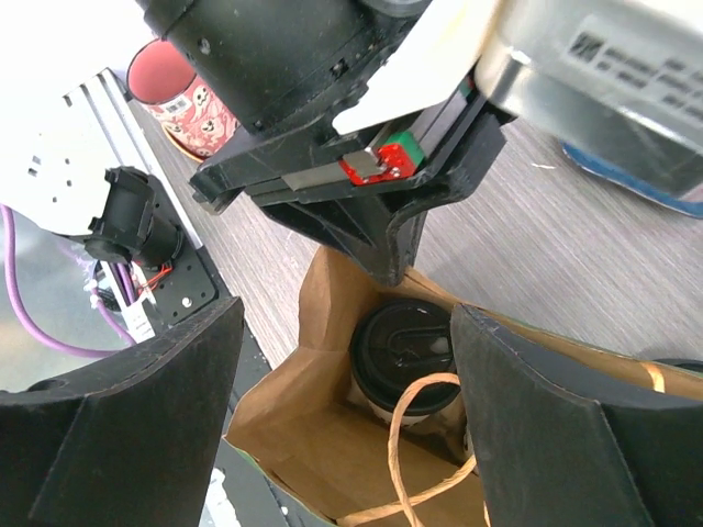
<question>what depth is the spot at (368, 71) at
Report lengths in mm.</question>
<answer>That's 97 millimetres.</answer>
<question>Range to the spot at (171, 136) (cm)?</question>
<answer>It's 54.1 centimetres away.</answer>
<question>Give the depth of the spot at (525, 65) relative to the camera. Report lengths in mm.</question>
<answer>Looks like 68 millimetres.</answer>
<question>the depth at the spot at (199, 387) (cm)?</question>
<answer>Looks like 11.0 centimetres.</answer>
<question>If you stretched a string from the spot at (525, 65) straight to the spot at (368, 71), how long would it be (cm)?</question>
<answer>approx 4.0 centimetres</answer>
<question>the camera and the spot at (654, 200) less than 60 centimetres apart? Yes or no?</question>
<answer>Yes.</answer>
